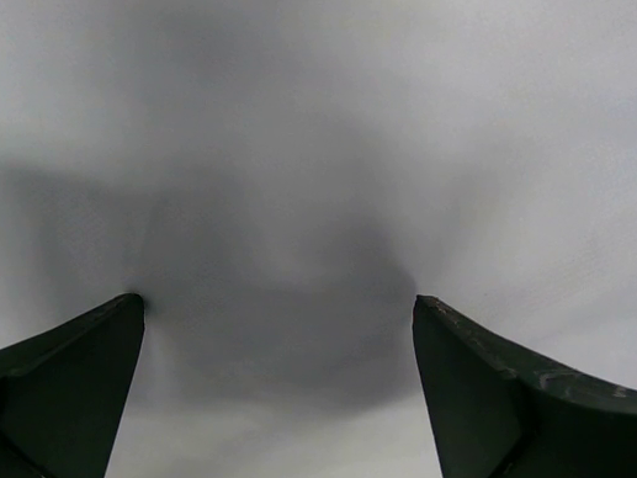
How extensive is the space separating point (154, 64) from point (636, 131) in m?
0.128

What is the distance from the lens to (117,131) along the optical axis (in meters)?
0.120

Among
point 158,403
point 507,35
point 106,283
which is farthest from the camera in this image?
point 158,403

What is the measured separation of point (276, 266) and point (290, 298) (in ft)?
0.042

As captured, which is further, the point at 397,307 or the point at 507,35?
the point at 397,307

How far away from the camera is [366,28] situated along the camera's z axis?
11.5 centimetres

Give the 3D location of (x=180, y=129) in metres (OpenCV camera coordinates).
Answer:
(-0.035, -0.028, 0.122)

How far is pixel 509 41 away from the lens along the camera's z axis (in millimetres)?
121

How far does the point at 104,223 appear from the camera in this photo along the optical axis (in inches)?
5.19

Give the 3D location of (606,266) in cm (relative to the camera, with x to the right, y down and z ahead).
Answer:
(9.2, 0.9, 15.8)

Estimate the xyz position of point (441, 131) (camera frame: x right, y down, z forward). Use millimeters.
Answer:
(32, -28, 130)

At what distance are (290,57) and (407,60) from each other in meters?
0.029

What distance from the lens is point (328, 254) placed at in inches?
5.69

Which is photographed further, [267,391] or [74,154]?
[267,391]

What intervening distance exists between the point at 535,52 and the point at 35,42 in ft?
0.393

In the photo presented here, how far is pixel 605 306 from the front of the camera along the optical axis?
0.166 metres

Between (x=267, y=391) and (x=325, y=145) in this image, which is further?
(x=267, y=391)

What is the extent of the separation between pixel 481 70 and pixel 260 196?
65 millimetres

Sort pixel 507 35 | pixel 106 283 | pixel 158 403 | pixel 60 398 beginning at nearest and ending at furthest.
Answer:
pixel 60 398 → pixel 507 35 → pixel 106 283 → pixel 158 403

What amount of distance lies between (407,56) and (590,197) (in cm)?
7.1

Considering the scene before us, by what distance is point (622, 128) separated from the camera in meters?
0.135

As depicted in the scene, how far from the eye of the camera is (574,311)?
166mm

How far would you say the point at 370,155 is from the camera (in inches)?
5.15
